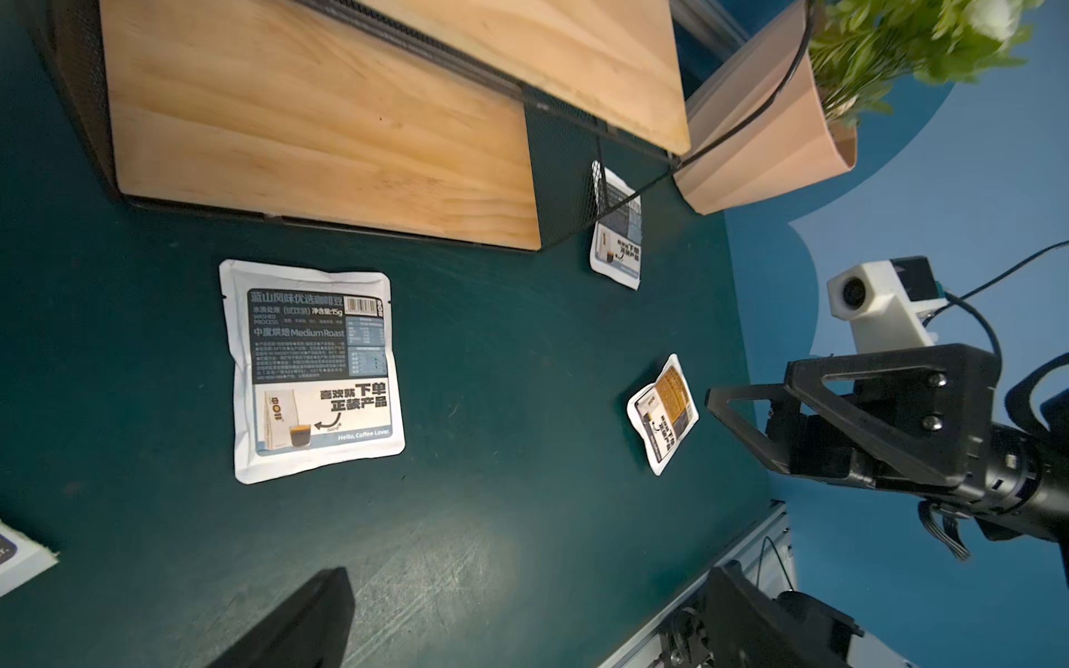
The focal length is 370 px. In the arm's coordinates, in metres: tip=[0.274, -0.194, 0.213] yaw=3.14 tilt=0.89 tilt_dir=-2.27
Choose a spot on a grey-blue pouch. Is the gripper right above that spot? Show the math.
Grey-blue pouch: pixel (315, 371)
Where the gripper would land: (343, 479)
Offset right in the image ≈ -0.023 m
Offset up in the image ≈ 0.067 m
Image right, in the arm's axes = (cos(yaw), sin(yaw)) = (cos(3.14), sin(3.14)) = (-1.000, 0.002)
Image up, in the arm's axes = (-sin(yaw), cos(yaw)) = (-0.002, -1.000)
Move = offset right × image right + offset up × image up = -0.023 × (-1.000, 0.002) + 0.067 × (-0.002, -1.000) = (0.023, -0.067) m
Target = tip + move = (0.274, -0.194) + (0.023, -0.067) = (0.297, -0.261) m
Length of the move = √(0.023² + (-0.067)²) = 0.071 m
Lined up (within 0.02 m)? 0.071 ≥ 0.02, so no
